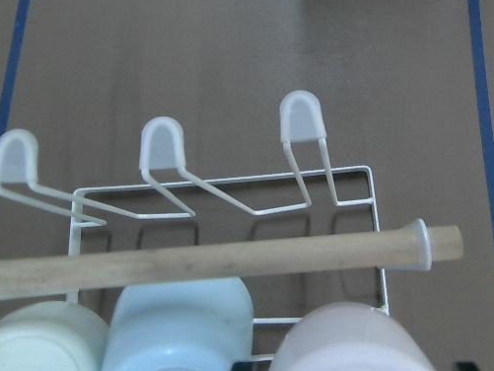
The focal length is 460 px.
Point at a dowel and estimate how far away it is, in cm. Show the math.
Position in the image: (46, 275)
Opposite edges: (208, 246), (210, 278)
Apparent size = √((210 - 208)² + (278 - 246)²) = 32 px
Physical size ≈ 1.2 cm
Depth = focal length × physical size / apparent size = 460 × 1.2 / 32 = 17.2 cm
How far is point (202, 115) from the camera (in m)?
0.38
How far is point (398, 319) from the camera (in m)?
0.33
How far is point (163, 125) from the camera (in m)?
0.21
